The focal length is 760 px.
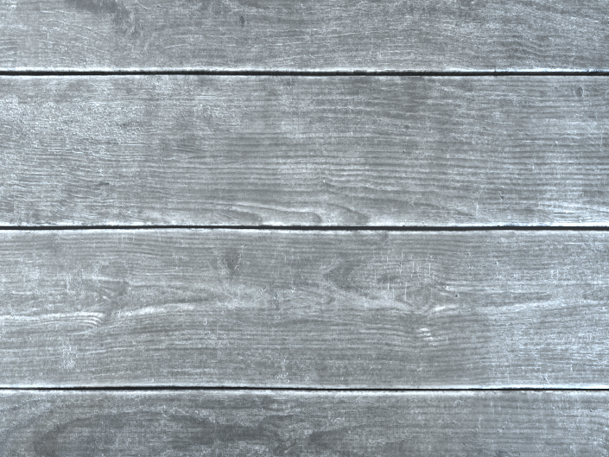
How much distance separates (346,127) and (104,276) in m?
0.31

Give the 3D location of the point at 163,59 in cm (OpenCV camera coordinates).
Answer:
(-16, -19, 84)

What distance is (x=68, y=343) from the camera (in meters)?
0.83

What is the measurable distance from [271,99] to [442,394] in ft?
1.22

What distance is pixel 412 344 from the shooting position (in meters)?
0.84

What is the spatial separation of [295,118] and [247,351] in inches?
10.2

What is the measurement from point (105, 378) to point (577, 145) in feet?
1.90

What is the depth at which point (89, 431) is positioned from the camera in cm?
82

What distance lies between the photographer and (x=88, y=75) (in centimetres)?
84

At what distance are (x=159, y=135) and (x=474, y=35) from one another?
373mm

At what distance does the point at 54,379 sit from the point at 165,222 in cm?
21

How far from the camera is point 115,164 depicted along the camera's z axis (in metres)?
0.83

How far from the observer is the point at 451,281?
33.2 inches

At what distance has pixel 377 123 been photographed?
2.78 ft

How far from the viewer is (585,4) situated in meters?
0.86

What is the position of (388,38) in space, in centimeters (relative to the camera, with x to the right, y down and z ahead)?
(9, -22, 85)

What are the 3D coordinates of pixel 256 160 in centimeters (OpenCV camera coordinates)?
(-5, -8, 84)

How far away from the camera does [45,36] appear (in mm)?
837
